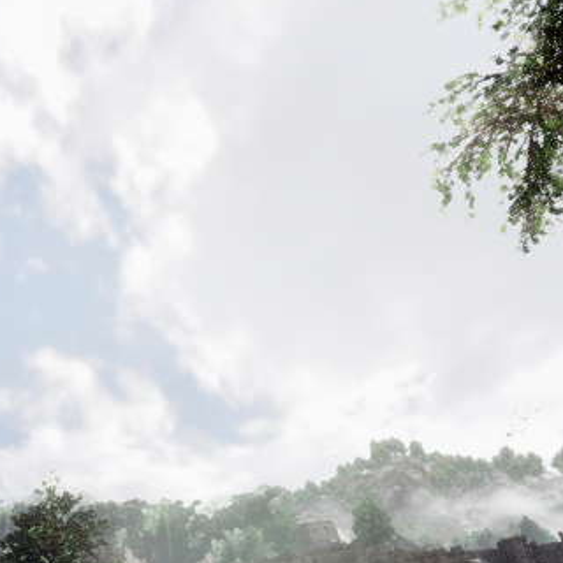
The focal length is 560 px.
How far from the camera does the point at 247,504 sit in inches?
2594

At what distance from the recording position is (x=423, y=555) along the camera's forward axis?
79.2 feet

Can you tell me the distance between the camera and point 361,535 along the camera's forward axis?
47749mm

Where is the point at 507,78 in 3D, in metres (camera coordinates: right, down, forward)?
(1.76, -1.55, 5.26)

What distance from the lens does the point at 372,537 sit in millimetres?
48290

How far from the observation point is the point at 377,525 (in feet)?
160

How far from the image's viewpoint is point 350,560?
79.6 feet

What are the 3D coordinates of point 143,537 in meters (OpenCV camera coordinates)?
(-16.66, 31.18, 61.96)

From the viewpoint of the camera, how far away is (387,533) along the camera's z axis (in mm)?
47460

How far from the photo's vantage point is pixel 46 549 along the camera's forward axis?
14.9 meters

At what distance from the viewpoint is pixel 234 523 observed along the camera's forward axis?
2534 inches
